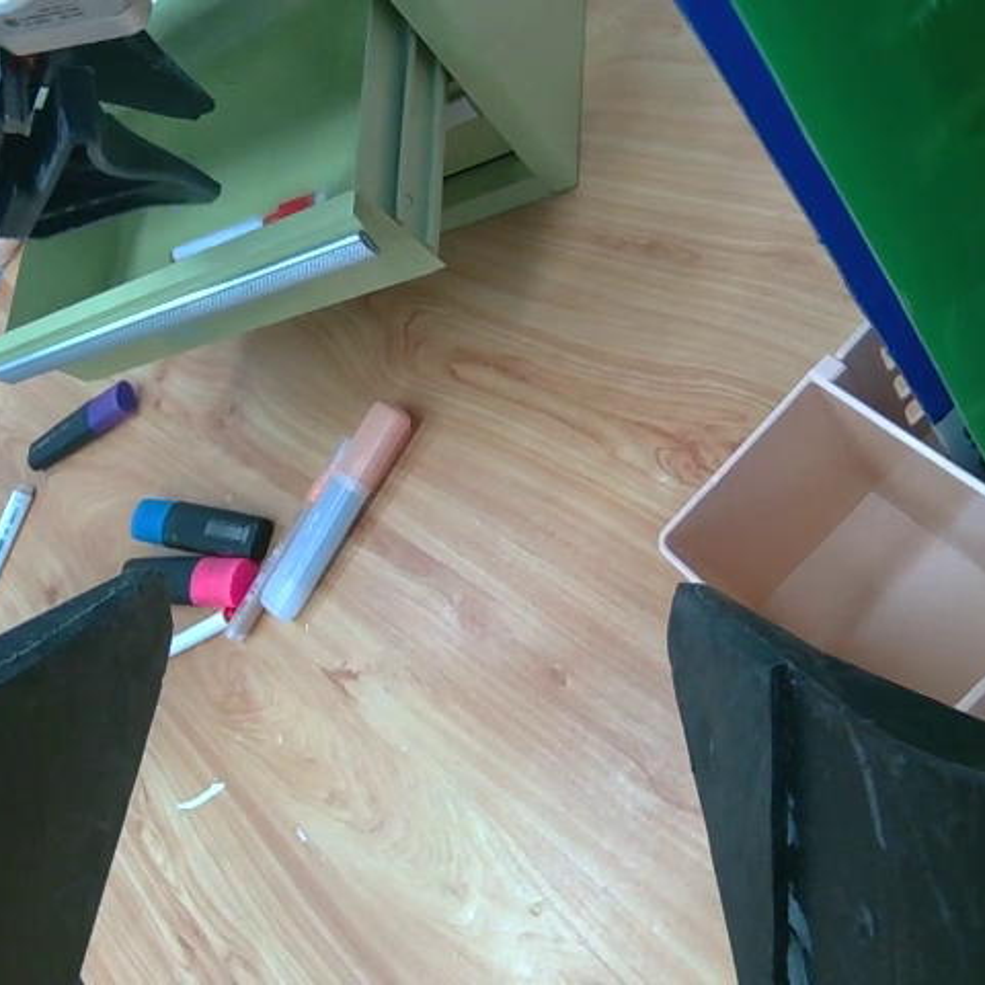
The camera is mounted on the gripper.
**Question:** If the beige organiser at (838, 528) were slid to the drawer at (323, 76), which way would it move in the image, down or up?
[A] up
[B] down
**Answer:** A

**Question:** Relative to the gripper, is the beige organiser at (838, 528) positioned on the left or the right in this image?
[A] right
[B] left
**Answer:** A

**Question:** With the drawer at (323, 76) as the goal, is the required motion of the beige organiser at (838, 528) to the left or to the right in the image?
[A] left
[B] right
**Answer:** A

